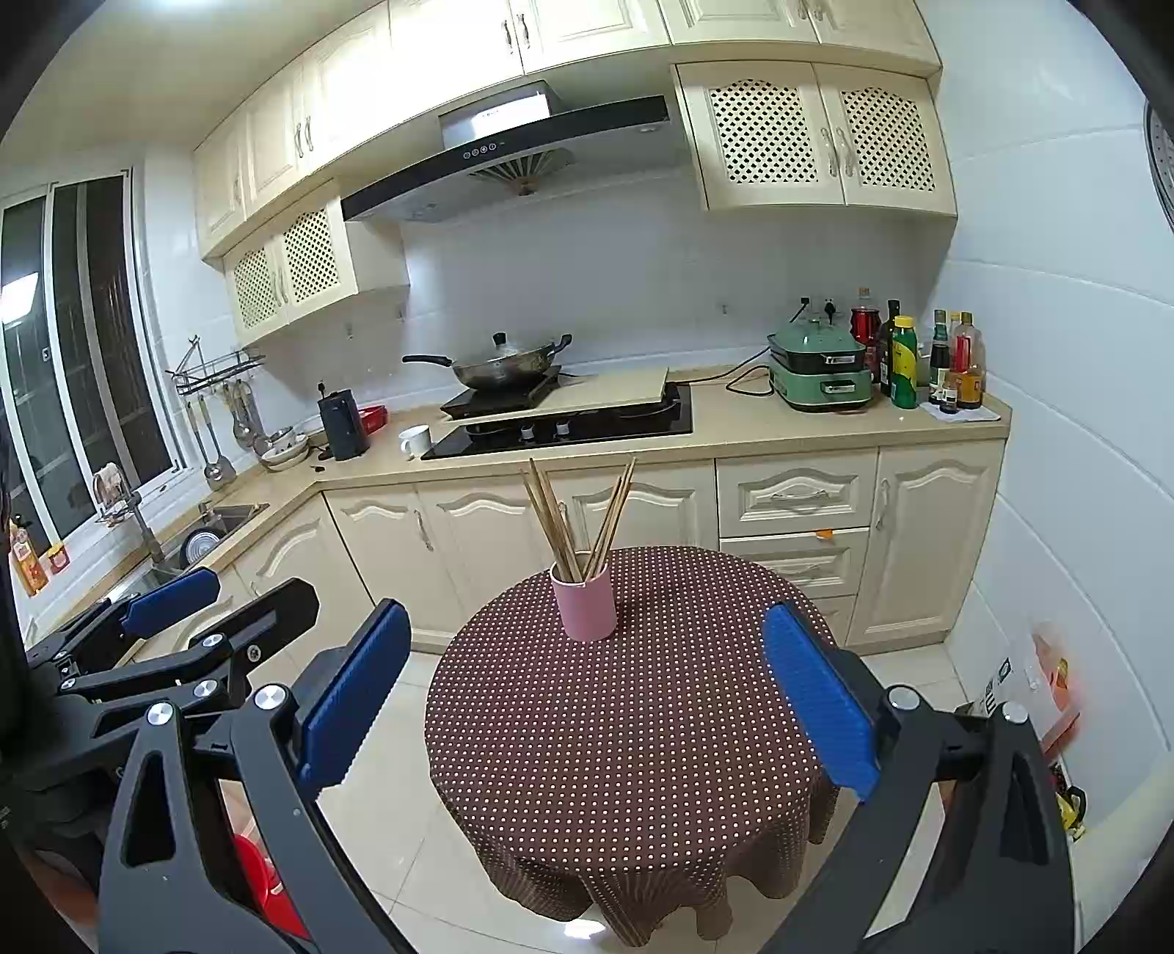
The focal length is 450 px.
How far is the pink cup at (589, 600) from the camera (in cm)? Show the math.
Real span ~ 7.6 cm
Edge pixels: (557, 606), (613, 597)
Apparent span = sqrt((613 - 557)**2 + (606 - 597)**2) = 57 px
Depth = focal length * real span / apparent span = 450 * 7.6 / 57 = 60.0 cm
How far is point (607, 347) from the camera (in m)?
1.472
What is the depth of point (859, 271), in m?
1.153
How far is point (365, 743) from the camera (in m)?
1.182
